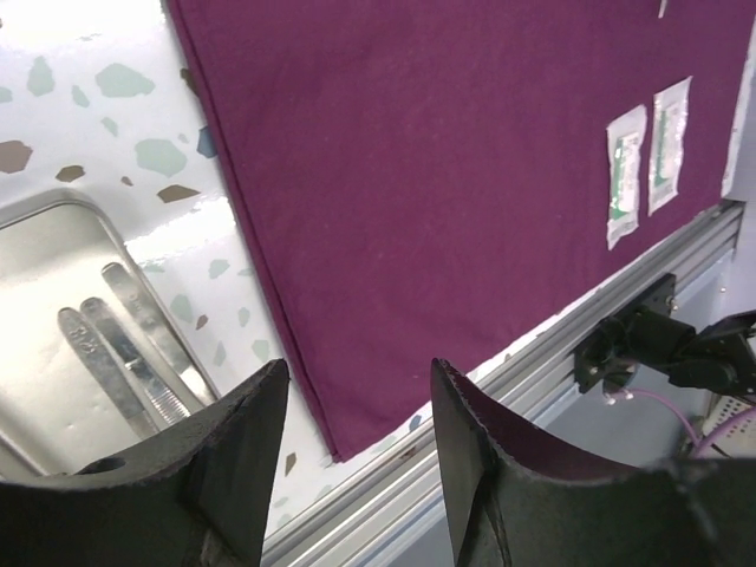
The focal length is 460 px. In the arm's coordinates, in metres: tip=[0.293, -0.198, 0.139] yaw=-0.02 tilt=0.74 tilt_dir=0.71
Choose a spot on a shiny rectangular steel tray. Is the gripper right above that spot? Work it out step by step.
Shiny rectangular steel tray: at (47, 272)
Spot straight below the gripper: (233, 259)
Error right in the image: about -0.082 m
Error up in the image: about 0.009 m, ignoring height (the point only appears below the landing spot because of the viewpoint)
Image right, in the arm's axes = (cos(yaw), sin(yaw)) = (cos(-0.02), sin(-0.02)) = (1.000, -0.020)
Image up, in the arm's axes = (-sin(yaw), cos(yaw)) = (0.020, 1.000)
Move = error right * image right + error up * image up = -0.082 * (1.000, -0.020) + 0.009 * (0.020, 1.000) = (-0.082, 0.011) m
Goal = tip + move = (0.293, -0.198) + (-0.082, 0.011) = (0.211, -0.187) m
Distance to move = sqrt((-0.082)^2 + 0.011^2) = 0.083 m
Lined up (within 0.02 m)? 0.083 >= 0.02, so no
